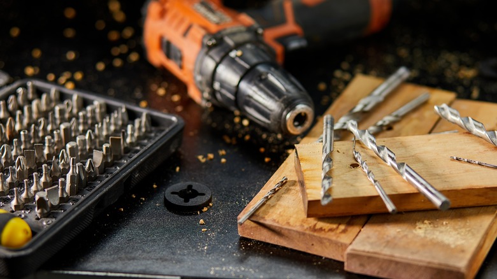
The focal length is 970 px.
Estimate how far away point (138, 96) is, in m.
0.826
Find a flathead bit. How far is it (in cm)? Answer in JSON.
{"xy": [72, 178], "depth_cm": 62.9}
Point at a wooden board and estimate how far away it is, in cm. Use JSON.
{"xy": [288, 199], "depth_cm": 63.5}
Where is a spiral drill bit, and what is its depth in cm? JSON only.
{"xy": [399, 167], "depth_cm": 61.7}
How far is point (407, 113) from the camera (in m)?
0.751
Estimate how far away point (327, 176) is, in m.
0.613
